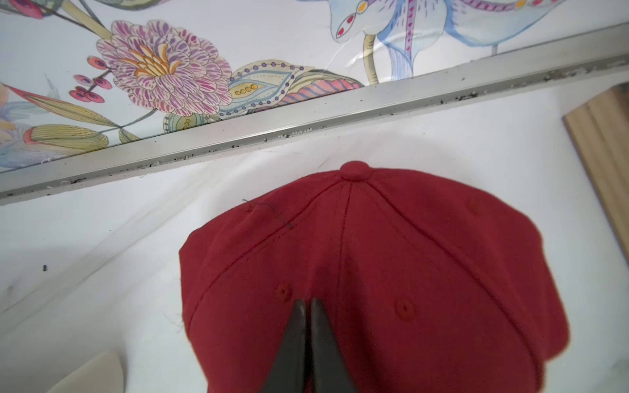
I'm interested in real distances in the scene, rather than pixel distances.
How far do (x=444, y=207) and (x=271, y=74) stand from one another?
6.09 inches

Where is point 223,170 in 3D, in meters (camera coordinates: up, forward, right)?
(0.013, 0.177, -0.067)

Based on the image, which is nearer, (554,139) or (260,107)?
(554,139)

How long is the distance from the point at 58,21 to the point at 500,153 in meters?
0.280

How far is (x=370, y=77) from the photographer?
18.6 centimetres

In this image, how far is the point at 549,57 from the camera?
0.157 meters

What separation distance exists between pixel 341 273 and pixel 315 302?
0.054ft

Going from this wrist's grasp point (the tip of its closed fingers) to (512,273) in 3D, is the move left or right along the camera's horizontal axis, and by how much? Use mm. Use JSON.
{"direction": "right", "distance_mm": 87}

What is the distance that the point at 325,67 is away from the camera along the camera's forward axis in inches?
7.15

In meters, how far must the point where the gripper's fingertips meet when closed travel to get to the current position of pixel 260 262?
0.030

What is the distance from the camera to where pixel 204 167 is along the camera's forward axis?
181 millimetres

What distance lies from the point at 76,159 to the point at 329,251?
11.54 inches

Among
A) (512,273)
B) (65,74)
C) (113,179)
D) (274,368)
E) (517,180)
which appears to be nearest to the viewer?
(274,368)

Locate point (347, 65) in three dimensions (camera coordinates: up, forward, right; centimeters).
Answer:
(9.4, 18.2, 3.3)

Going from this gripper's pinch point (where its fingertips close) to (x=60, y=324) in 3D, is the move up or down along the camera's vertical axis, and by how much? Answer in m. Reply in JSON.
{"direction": "down", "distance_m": 0.050}

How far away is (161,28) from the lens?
14.0cm

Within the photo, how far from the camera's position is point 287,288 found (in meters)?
0.097

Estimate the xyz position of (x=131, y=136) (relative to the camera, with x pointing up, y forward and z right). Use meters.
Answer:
(0.049, 0.225, -0.180)

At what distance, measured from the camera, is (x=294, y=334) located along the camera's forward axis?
7.2cm

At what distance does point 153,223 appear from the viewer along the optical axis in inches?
7.03

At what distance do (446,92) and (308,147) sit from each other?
0.109 m

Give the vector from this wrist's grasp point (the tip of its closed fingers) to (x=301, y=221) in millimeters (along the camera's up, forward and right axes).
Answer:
(35, 16, -4)

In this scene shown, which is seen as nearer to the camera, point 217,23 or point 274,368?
point 274,368

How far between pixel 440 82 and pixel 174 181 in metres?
0.226

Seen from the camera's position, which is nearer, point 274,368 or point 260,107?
point 274,368

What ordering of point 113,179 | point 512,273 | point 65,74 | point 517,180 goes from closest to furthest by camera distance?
1. point 512,273
2. point 517,180
3. point 65,74
4. point 113,179

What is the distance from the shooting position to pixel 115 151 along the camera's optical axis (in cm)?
22.5
